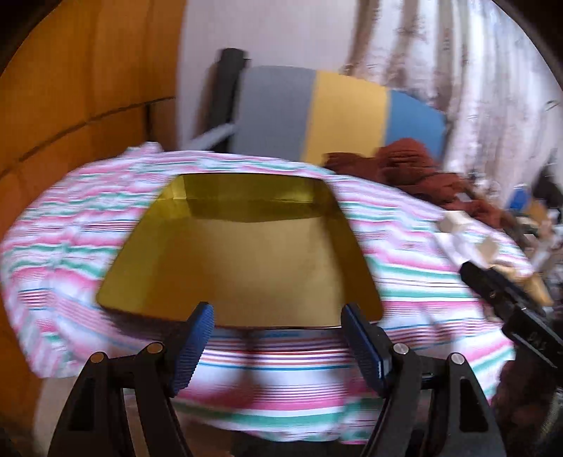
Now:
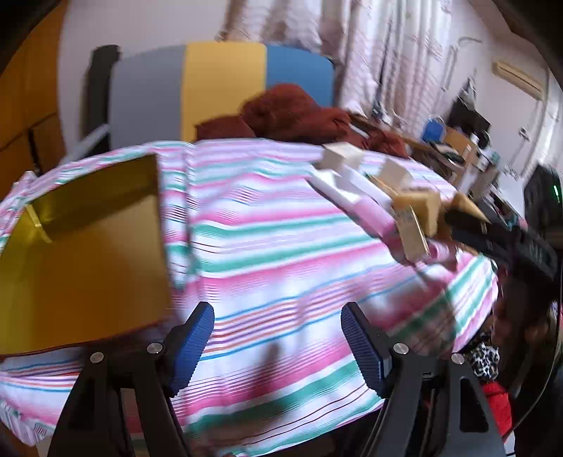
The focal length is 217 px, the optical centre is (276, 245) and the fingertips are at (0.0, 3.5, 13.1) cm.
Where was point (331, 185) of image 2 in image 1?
[449, 246]
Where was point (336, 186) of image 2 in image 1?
[452, 247]
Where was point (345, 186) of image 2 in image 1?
[458, 249]
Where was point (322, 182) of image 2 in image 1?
[443, 242]
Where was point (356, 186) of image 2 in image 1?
[466, 252]
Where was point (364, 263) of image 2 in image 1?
[464, 313]
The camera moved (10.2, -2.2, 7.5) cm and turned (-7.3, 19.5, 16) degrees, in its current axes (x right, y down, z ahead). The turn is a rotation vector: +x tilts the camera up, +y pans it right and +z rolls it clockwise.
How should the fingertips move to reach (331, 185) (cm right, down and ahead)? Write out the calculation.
Match in image 1: (449, 246)
Lens distortion: too large to triangulate
Estimated depth ≈ 33.0 cm
Right of the camera ≈ 8.7 cm
Down from the camera ≈ -9.6 cm
From the fingertips = (right, down, depth) − fingertips = (8.7, -9.6, 33.0) − (0.0, 3.5, 13.1) = (8.7, -13.1, 19.9) cm
Would closing now pinch that exact spot? no
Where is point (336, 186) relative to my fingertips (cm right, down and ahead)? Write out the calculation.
Match in image 1: (452, 247)
Lens distortion: too large to triangulate
Estimated depth ≈ 32.9 cm
Right of the camera ≈ 9.7 cm
Down from the camera ≈ -9.5 cm
From the fingertips = (right, down, depth) − fingertips = (9.7, -9.5, 32.9) − (0.0, 3.5, 13.1) = (9.7, -13.0, 19.8) cm
Would closing now pinch that exact spot? no
